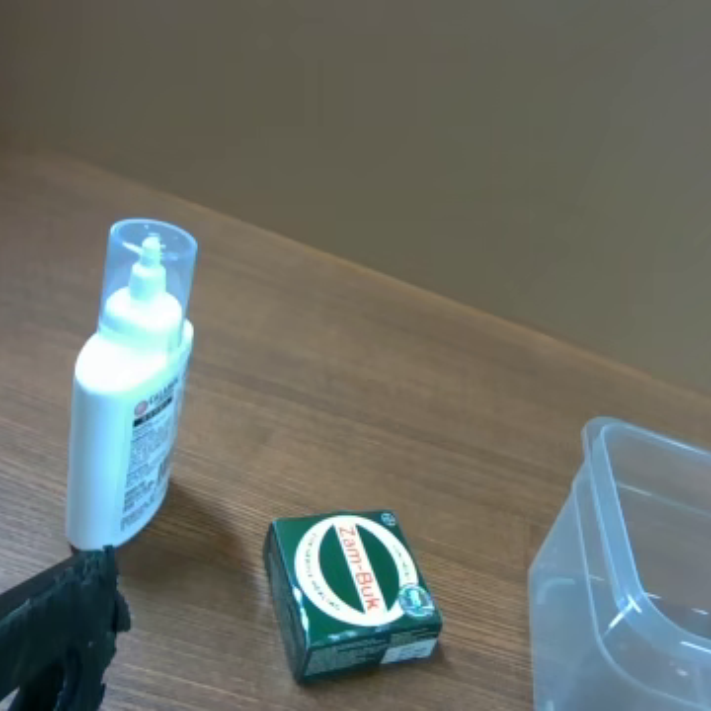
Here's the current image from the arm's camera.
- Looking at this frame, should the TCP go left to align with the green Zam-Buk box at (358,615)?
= yep
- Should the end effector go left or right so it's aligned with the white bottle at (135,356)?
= left
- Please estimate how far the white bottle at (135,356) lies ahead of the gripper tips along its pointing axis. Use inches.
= 5.3
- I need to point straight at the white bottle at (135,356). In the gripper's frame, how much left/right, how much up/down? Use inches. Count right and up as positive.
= -4.2, -1.1
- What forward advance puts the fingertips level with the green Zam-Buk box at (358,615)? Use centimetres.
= 11.5
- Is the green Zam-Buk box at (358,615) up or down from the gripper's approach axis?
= down
